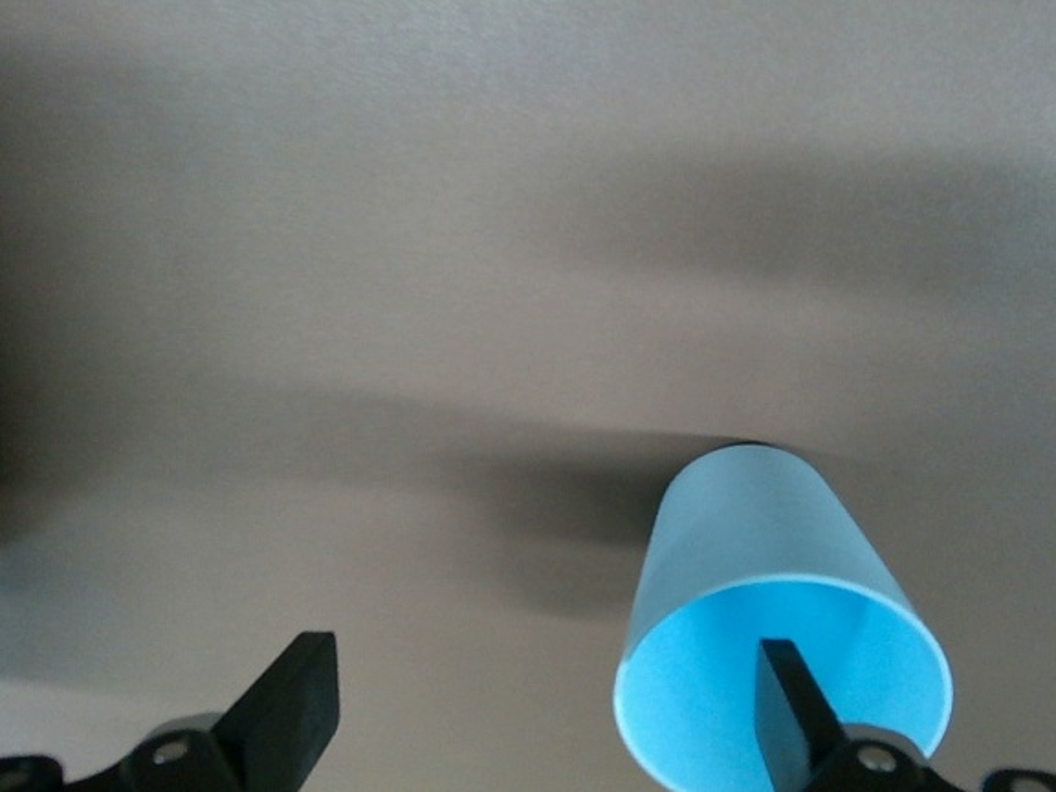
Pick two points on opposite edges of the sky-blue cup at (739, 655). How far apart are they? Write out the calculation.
True span ~ 7.3 cm
Edges: (622, 735), (878, 561)
Apparent span = sqrt((878 - 622)**2 + (735 - 561)**2) = 310 px
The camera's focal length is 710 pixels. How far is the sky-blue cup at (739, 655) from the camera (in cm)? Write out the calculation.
Distance from the camera = focal length * true span / apparent span = 710 * 7.3 / 310 = 16.7 cm
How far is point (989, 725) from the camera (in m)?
0.269
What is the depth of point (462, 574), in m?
0.260
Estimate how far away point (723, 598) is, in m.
0.242
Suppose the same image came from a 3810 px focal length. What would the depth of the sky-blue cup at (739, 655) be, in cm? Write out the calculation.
Distance from the camera = focal length * true span / apparent span = 3810 * 7.3 / 310 = 89.7 cm
